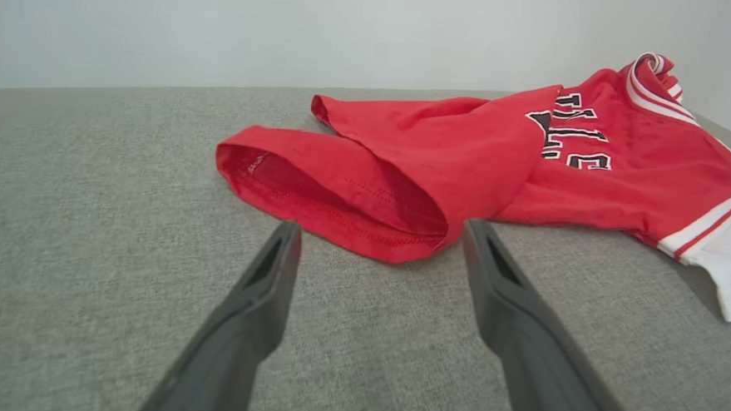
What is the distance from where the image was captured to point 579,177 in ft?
0.873

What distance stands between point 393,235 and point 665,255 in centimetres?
17.7

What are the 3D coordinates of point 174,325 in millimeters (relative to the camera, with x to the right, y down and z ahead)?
(-74, 46, 153)

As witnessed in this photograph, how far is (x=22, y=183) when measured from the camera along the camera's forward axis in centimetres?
20.5

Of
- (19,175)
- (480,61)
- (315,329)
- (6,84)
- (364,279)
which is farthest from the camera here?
(480,61)

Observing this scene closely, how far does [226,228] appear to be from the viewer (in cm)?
19.8

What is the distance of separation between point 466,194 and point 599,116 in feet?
0.705

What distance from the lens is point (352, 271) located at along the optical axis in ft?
0.618

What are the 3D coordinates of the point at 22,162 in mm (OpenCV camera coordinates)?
(-191, -24, 221)

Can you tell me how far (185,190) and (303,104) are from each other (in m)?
0.150

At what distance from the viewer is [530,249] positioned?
222 mm

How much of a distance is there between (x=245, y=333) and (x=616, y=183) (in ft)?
0.892

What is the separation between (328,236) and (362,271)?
0.026 m

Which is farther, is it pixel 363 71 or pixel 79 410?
pixel 363 71

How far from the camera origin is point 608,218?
9.46 inches

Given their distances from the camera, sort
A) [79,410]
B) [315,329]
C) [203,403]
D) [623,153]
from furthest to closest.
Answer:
1. [623,153]
2. [315,329]
3. [79,410]
4. [203,403]

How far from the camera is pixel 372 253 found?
0.645ft

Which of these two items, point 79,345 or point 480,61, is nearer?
point 79,345

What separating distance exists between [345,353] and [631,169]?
26.2cm

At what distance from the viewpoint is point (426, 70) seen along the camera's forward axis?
0.599 metres

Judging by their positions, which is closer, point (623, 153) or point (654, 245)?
point (654, 245)

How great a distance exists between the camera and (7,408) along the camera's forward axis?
0.401 feet

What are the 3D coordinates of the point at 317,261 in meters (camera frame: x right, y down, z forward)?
(-0.023, 0.027, 0.190)
